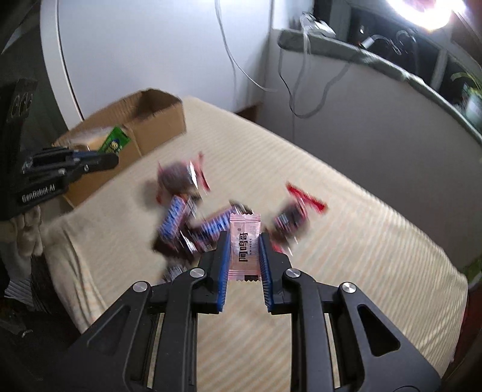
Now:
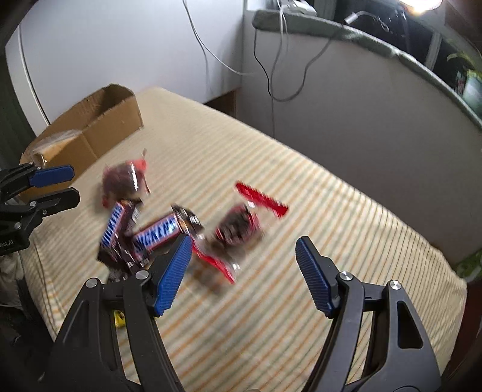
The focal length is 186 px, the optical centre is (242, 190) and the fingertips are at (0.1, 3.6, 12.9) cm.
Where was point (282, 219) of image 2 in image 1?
[320, 215]
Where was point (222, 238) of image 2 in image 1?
[281, 225]
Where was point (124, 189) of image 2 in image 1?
[183, 185]
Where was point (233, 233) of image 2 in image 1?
[290, 222]
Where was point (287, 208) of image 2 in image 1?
[326, 206]
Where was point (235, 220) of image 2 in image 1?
[291, 212]
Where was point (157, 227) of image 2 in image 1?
[221, 217]
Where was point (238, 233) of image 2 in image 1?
[293, 221]
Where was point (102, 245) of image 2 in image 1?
[161, 236]
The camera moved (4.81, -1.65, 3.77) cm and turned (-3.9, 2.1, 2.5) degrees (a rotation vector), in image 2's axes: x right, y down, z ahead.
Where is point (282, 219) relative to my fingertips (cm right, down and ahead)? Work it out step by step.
Same point in image 1: (320, 215)
Lens distortion: too large to triangulate
Depth ≈ 18.0 cm
Right of the camera = (x - centre x) · depth / focal length = (282 - 242) · 18.0 / 186 = 3.9 cm
Down from the camera = (y - centre y) · depth / focal length = (219 - 190) · 18.0 / 186 = 2.8 cm
From the fingertips = (right, down, depth) - fingertips = (3.9, 2.8, 18.0) - (0.1, 3.6, 12.9) = (3.8, -0.8, 5.1) cm
Between the fingers? no
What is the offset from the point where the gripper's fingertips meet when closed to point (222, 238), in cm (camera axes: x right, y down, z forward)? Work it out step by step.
Same point in image 1: (281, 225)
Lens distortion: small
With the camera's turn undone = (281, 225) rotated by (3.9, -2.1, -2.5) degrees = (275, 210)
Disparity in x = 275 - 222 = 53 px
Pixels from centre = 275 - 242 = 33 px
Depth = (focal length · move right - pixels from centre · move ahead) / disparity = (186 · 4.81 - 33 · 3.77) / 53 = (894.66 - 124.41) / 53 = 770.25 / 53 = 14.5 cm
Right of the camera ≈ -1.6 cm
Down from the camera ≈ 3.9 cm
From the fingertips = (right, down, depth) - fingertips = (-1.6, 3.9, 14.5) - (0.1, 3.6, 12.9) = (-1.7, 0.3, 1.6) cm
Between the fingers? maybe
